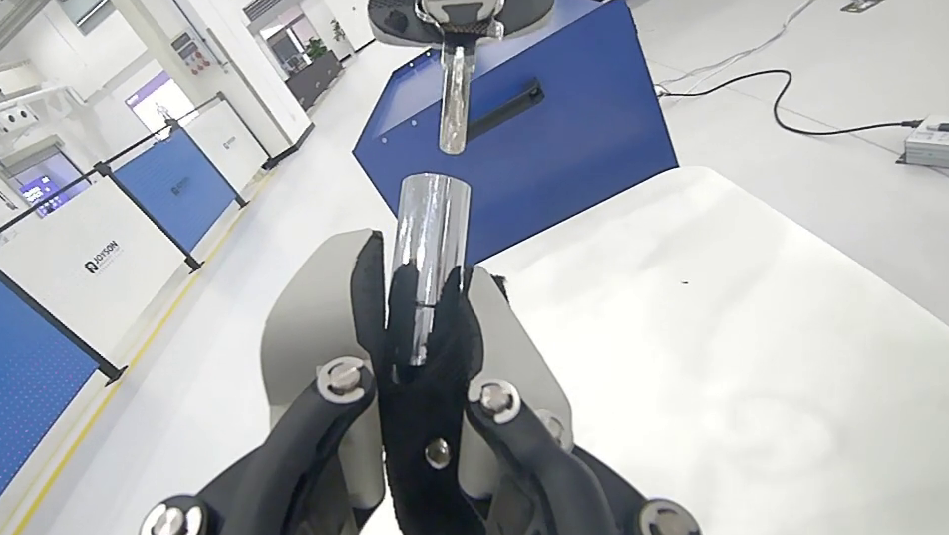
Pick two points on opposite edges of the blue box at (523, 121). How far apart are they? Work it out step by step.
Actual size ≈ 40.0 cm
Edges: (378, 193), (646, 62)
Size in the image = √((646 − 378)² + (193 − 62)²) = 298 px
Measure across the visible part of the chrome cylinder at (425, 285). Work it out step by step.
Actual size ≈ 5.0 cm
Edges: (416, 365), (438, 173)
Size in the image = √((438 − 416)² + (365 − 173)²) = 193 px
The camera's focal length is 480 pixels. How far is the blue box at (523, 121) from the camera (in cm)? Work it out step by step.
Distance from the camera = focal length × actual size / size in the image = 480 × 40.0 / 298 = 64.4 cm
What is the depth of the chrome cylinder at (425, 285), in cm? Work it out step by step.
Distance from the camera = focal length × actual size / size in the image = 480 × 5.0 / 193 = 12.4 cm
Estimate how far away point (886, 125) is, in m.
1.302
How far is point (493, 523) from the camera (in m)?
0.088
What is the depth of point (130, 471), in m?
2.087
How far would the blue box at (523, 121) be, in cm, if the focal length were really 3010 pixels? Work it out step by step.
Distance from the camera = focal length × actual size / size in the image = 3010 × 40.0 / 298 = 404.0 cm
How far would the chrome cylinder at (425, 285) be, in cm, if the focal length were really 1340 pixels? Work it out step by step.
Distance from the camera = focal length × actual size / size in the image = 1340 × 5.0 / 193 = 34.7 cm
